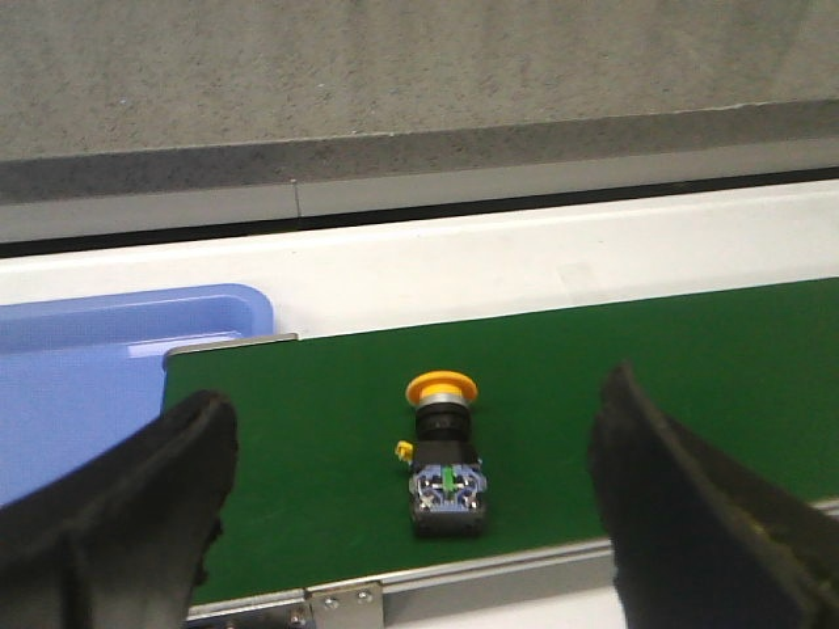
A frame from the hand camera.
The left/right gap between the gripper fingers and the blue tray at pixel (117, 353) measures 21.0 cm to the left.
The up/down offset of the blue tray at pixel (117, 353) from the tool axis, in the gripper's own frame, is 13.3 cm down.
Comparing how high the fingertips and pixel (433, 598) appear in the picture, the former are higher.
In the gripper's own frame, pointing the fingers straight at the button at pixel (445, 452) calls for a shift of 1.5 cm to the right and 11.3 cm down.
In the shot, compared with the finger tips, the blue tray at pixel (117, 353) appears higher.
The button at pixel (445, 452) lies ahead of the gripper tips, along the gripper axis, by 16.8 cm.
